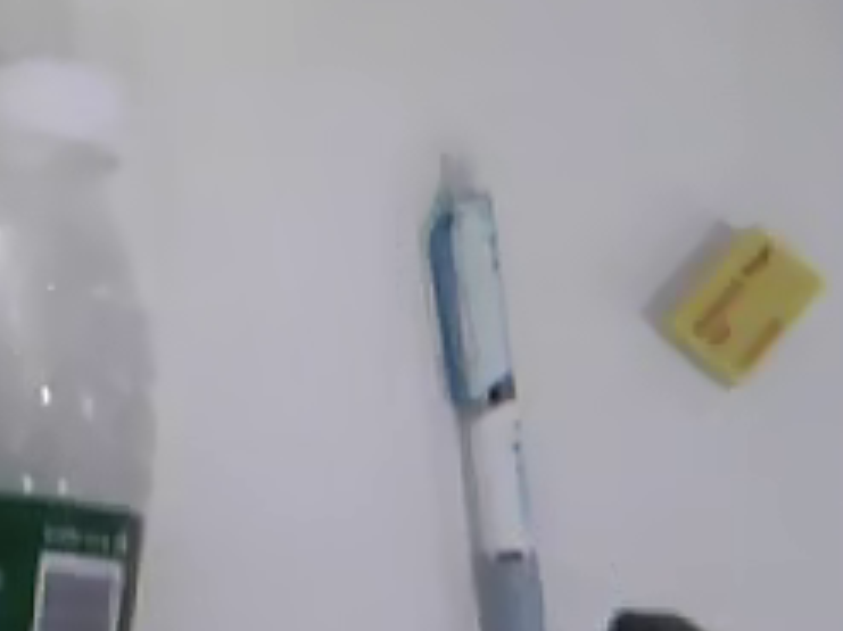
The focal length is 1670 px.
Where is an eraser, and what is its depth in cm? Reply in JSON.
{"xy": [749, 291], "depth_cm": 37.5}
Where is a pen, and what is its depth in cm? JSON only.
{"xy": [462, 233], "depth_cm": 37.7}
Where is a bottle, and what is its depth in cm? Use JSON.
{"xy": [15, 359], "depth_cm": 33.8}
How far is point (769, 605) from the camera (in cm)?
37.0
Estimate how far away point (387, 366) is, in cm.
37.9
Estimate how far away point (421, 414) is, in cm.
37.7
